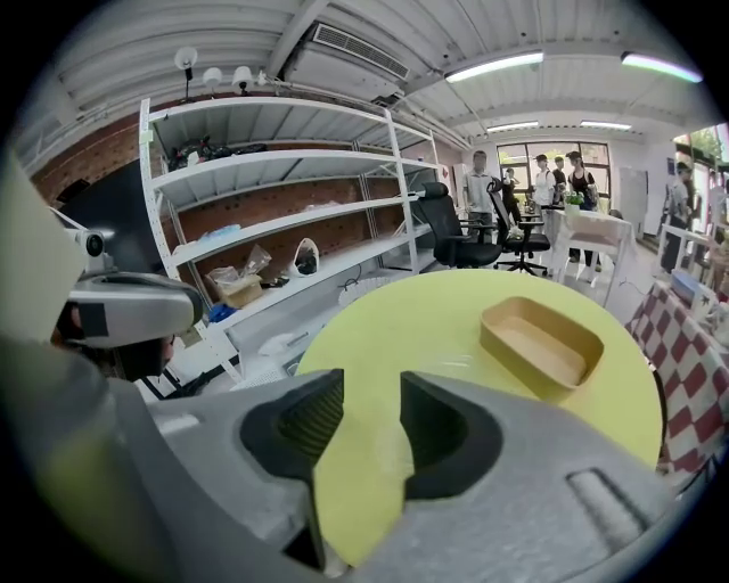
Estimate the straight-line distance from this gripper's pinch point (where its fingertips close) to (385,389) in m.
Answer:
0.142

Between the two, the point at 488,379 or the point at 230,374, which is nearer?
the point at 488,379

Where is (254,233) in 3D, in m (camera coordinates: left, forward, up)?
(0.651, 0.861, 0.307)

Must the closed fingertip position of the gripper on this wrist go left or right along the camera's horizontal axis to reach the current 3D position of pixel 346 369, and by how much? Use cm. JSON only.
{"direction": "left", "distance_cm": 2.8}

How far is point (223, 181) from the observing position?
0.892 m

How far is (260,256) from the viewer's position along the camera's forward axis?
998 millimetres

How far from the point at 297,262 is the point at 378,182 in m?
1.750

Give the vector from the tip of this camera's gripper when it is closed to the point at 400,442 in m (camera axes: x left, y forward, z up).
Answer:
(-0.041, 0.043, -0.115)

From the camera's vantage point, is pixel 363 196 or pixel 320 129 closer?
pixel 320 129

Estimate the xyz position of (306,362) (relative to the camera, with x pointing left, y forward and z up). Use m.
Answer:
(0.111, 0.287, -0.135)

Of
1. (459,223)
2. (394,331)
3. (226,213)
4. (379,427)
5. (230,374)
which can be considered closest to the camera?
(379,427)

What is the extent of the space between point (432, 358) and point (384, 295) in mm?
231

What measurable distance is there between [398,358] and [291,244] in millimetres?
1706

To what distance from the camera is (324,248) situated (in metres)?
1.911

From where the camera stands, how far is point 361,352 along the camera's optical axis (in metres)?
0.289

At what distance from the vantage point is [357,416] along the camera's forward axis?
18.8 centimetres

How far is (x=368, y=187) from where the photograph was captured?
6.942 ft

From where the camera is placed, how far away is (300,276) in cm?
118.5

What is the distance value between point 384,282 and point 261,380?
1.160 meters

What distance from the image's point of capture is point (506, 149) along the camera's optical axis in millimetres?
3141

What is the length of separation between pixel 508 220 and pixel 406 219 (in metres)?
1.244

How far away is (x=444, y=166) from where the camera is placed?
240.2cm

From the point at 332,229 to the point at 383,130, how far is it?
4.380ft

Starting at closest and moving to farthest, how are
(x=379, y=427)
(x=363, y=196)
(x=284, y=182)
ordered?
(x=379, y=427)
(x=284, y=182)
(x=363, y=196)

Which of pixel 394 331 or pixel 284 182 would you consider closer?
pixel 394 331

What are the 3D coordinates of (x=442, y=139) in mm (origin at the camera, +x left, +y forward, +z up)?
(-1932, 3500, 3887)

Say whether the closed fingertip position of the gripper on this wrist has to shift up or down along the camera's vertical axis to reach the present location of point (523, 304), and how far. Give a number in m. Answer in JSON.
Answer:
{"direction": "up", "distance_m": 0.024}
